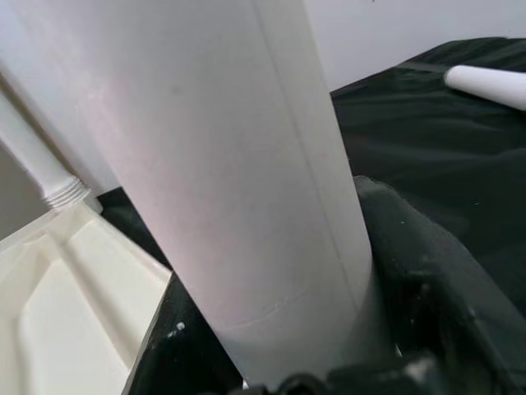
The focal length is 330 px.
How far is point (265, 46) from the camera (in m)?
0.060
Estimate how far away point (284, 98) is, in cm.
6.0
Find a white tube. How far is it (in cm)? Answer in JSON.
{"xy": [205, 106], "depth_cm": 5.6}
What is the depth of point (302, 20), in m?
0.064
